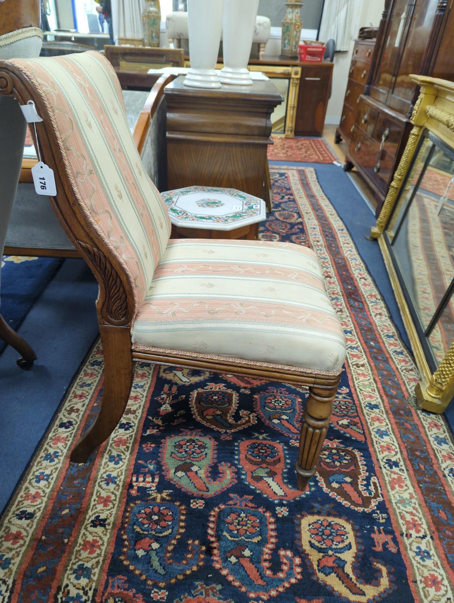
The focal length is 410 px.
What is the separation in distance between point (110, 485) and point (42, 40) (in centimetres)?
118

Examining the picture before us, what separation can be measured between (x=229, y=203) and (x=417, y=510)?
131cm

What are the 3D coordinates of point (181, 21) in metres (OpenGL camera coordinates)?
(-0.52, 3.19, -4.62)

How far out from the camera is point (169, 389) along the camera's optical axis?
151cm

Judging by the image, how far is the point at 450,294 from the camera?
156 cm

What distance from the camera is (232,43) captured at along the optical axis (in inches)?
73.1

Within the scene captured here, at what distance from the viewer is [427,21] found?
2.35 meters

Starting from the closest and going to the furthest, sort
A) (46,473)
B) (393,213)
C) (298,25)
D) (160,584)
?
(160,584) → (46,473) → (393,213) → (298,25)

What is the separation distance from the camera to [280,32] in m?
5.37

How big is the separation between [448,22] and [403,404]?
6.64 ft

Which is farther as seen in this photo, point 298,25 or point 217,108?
point 298,25

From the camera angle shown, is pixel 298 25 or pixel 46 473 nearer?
pixel 46 473

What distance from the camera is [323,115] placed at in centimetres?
499

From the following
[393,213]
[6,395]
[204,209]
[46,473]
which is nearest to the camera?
[46,473]

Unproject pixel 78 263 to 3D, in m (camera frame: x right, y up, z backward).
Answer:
(-0.80, 0.21, -2.20)

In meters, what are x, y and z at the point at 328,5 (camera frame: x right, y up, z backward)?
(1.27, 3.71, -5.09)

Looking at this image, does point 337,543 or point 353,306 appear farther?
point 353,306

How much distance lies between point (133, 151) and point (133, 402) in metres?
0.83

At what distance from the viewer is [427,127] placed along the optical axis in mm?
2105

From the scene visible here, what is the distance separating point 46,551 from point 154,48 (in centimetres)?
382

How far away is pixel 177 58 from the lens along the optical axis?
365 cm

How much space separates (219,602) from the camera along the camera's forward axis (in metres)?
0.93

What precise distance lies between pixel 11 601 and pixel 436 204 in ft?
6.74
